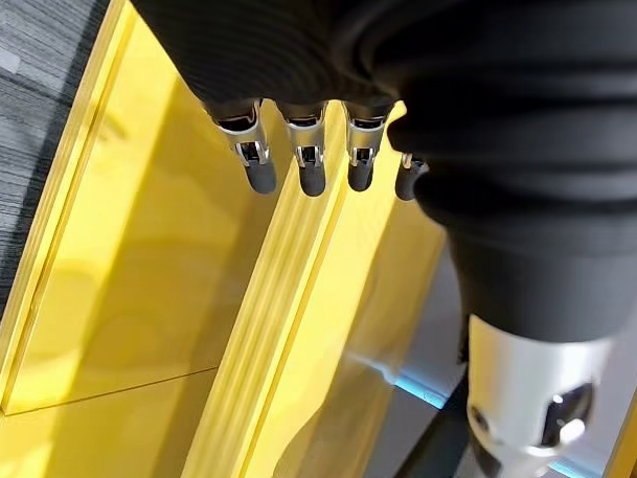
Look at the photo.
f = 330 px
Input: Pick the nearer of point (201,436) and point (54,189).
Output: Of point (54,189) and point (201,436), the one nearer the lens is point (201,436).
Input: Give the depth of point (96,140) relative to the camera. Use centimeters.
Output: In camera coordinates, point (96,140) has a depth of 38.5 cm.
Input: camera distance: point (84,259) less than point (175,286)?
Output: yes
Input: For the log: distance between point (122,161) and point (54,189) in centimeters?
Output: The direct distance between point (122,161) and point (54,189) works out to 7.6 cm.
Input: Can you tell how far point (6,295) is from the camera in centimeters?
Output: Point (6,295) appears at a camera distance of 49.4 cm.
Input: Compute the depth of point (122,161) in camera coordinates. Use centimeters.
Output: Point (122,161) lies at roughly 41.2 cm from the camera.
